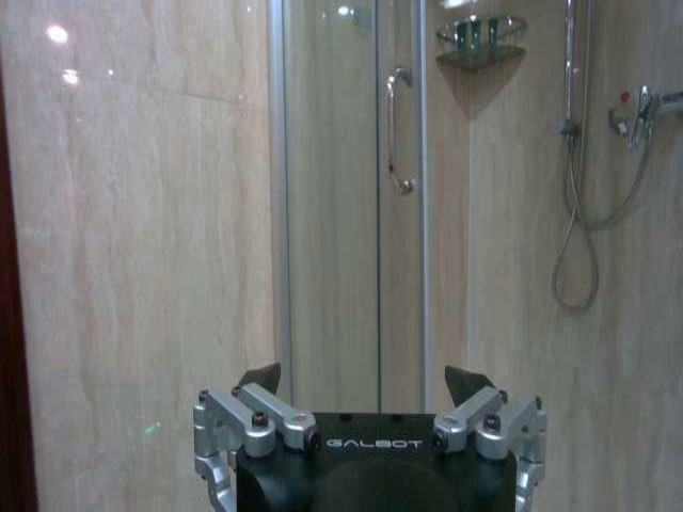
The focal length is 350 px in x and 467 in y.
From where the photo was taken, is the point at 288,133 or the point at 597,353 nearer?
the point at 288,133

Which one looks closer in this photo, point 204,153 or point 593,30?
point 204,153

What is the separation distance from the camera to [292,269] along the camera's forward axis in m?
0.924

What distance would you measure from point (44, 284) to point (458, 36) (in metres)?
1.311

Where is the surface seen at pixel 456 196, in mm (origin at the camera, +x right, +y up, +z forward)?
(428, 184, 1341)

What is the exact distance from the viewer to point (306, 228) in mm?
949

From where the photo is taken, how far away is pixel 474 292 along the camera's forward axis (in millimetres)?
1379

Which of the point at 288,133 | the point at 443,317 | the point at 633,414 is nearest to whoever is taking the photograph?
the point at 288,133

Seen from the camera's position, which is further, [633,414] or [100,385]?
[633,414]

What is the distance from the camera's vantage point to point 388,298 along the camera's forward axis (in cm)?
62.0

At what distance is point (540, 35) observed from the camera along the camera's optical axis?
115.2 centimetres

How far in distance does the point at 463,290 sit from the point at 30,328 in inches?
50.88

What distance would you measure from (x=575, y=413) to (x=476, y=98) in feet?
2.949

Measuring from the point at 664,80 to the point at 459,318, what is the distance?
0.805 metres

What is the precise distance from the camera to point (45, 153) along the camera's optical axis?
65.8 cm

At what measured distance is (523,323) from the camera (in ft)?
4.041

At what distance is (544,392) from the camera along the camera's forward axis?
44.84 inches

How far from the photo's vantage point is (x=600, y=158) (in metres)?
1.035

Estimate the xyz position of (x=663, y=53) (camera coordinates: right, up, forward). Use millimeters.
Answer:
(839, 408, 920)

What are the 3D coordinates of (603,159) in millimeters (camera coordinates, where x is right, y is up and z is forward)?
(769, 225, 1031)

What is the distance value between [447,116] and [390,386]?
92.8cm

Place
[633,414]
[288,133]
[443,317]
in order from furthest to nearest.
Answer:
[443,317], [633,414], [288,133]

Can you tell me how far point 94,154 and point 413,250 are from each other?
644mm
